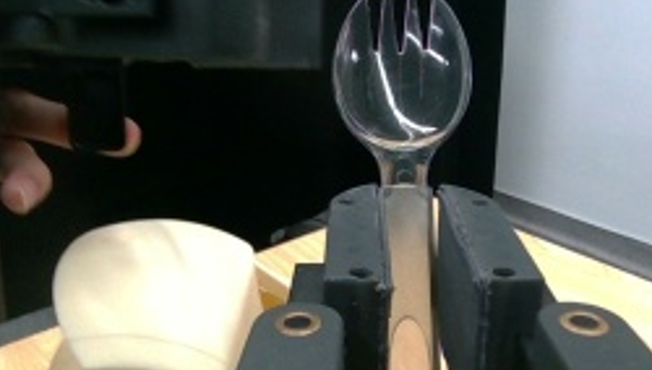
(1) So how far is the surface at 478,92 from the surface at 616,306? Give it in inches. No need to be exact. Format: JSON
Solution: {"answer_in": 47}
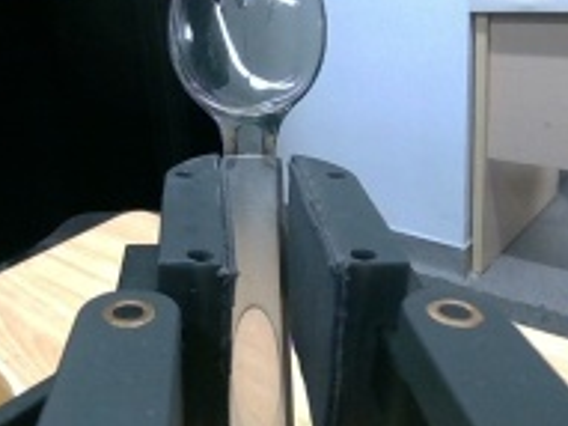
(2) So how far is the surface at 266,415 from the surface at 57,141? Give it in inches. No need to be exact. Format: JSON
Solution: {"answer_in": 67}
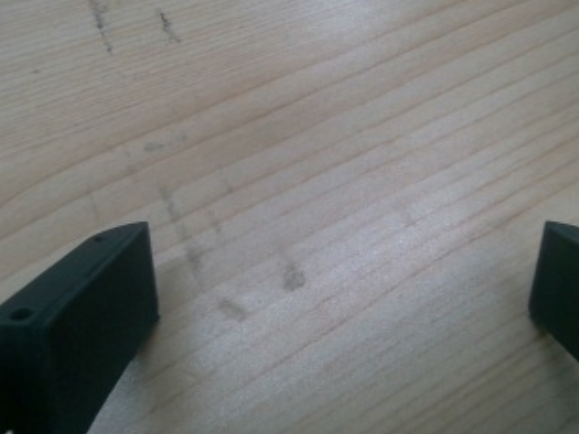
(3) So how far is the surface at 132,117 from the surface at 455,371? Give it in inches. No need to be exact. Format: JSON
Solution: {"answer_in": 5}
